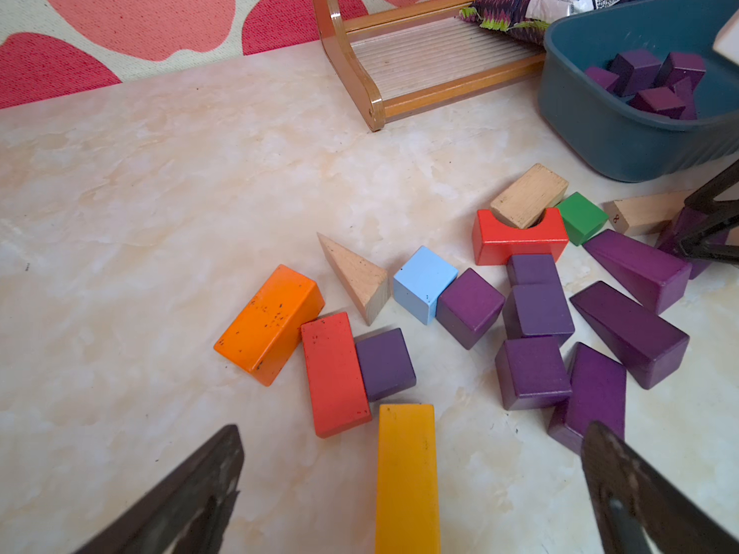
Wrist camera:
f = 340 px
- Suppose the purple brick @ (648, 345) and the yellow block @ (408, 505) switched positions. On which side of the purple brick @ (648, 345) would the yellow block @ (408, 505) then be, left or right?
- Right
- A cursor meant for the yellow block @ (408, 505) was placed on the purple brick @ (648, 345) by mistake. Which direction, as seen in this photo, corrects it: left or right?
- Left
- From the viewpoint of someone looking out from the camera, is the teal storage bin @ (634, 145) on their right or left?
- Right
